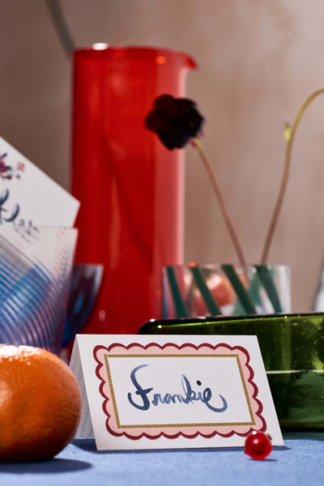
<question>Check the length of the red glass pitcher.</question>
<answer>215 mm, roughly.</answer>
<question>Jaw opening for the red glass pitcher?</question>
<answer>Something like 82 mm.</answer>
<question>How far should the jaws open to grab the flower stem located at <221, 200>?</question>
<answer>4 mm, roughly.</answer>
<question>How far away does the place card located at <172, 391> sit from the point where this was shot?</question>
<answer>The camera is 518 mm from the place card located at <172, 391>.</answer>
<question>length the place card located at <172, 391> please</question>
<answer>About 91 mm.</answer>
